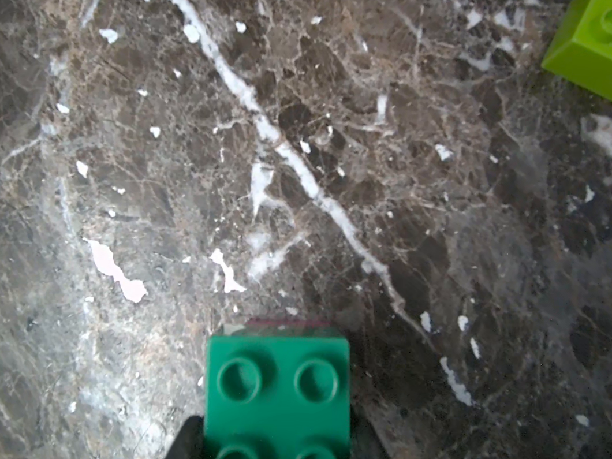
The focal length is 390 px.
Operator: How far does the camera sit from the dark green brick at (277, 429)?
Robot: It's roughly 3 in from the lens.
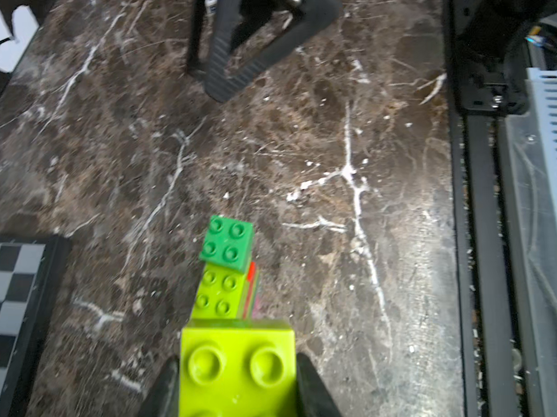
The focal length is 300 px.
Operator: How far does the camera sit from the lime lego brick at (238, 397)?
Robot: It's roughly 3 in from the lens.
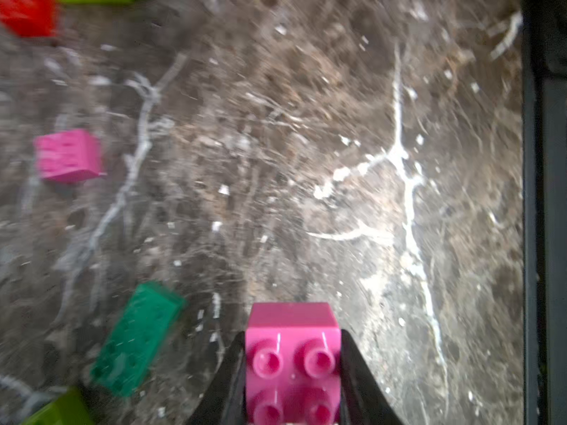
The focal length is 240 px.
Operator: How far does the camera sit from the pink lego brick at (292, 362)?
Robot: It's roughly 3 in from the lens.
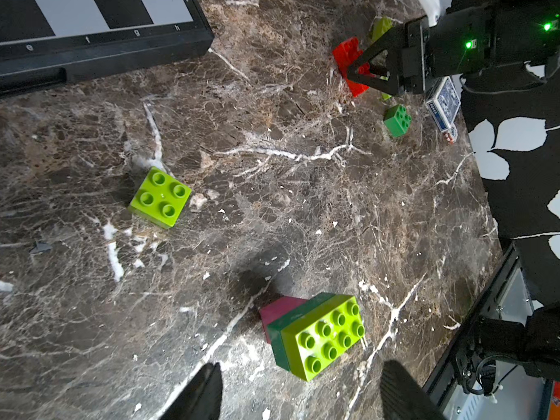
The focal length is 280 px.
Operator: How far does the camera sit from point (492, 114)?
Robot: It's roughly 24 in from the lens.
